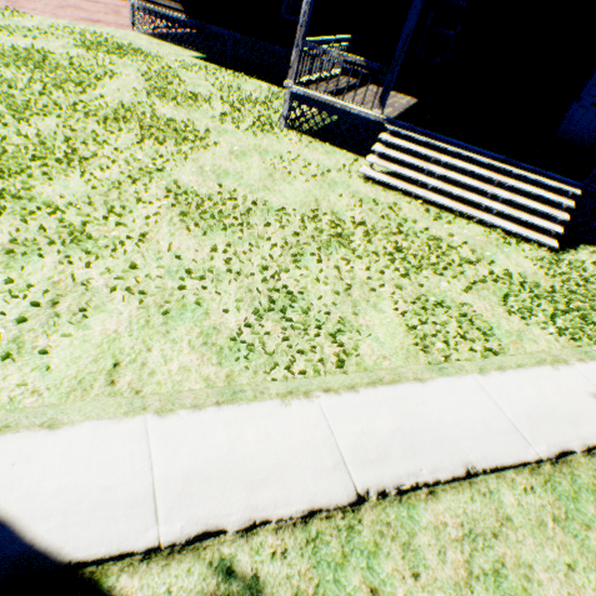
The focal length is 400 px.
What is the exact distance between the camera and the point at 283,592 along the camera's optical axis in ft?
9.24

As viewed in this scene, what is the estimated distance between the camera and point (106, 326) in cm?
444

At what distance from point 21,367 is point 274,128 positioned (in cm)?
964

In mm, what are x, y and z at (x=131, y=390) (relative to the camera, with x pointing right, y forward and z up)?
(-1706, 3886, -948)

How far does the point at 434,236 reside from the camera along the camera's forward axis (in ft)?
27.3

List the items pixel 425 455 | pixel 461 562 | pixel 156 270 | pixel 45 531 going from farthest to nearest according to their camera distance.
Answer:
pixel 156 270 > pixel 425 455 > pixel 461 562 > pixel 45 531

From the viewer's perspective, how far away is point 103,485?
3.03 metres

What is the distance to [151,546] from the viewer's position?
9.20 feet

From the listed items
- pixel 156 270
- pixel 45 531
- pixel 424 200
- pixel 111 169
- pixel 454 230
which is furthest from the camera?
pixel 424 200

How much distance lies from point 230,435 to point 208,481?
19.6 inches

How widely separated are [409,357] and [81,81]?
1133cm

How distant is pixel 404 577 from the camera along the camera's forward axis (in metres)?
3.14

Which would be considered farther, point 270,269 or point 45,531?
point 270,269

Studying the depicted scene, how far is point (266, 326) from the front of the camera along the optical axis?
5.13 meters

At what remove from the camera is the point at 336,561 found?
3091 millimetres

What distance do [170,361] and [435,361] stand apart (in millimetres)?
3417

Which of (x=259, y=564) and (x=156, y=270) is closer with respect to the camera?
(x=259, y=564)

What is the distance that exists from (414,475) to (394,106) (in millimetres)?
11047

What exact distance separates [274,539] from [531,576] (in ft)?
7.26

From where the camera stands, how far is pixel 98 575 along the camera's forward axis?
2567 millimetres

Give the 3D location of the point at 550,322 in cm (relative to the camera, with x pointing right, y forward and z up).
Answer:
(396, 677, -42)

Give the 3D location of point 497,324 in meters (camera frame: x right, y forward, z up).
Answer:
(3.05, 6.52, -0.43)
